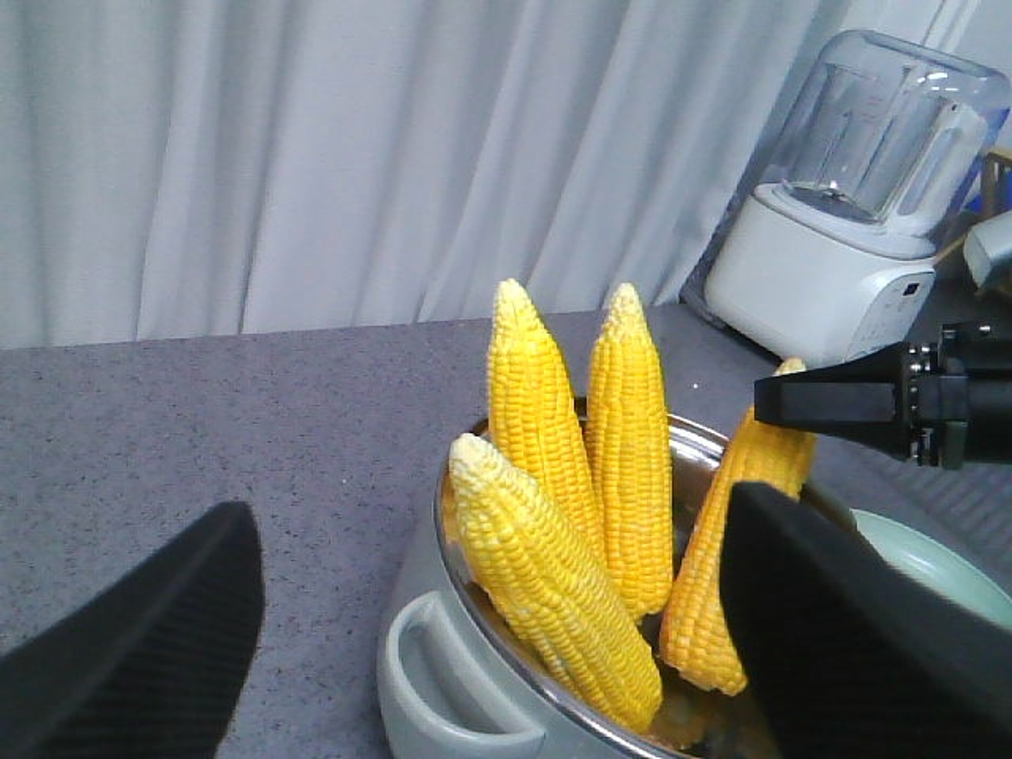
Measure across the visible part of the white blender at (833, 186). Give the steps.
Actual size ≈ 22.1 cm
Edge pixels: (773, 156), (938, 239)
Size in the image = √((938 − 773)² + (239 − 156)²) = 185 px
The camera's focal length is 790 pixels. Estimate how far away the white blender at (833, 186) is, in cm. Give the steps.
Depth = focal length × actual size ÷ size in the image = 790 × 22.1 ÷ 185 = 94.4 cm
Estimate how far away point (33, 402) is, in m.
0.54
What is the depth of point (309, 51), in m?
0.59
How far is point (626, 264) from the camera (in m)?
0.93
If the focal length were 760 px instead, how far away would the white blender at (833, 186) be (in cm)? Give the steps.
Depth = focal length × actual size ÷ size in the image = 760 × 22.1 ÷ 185 = 90.8 cm
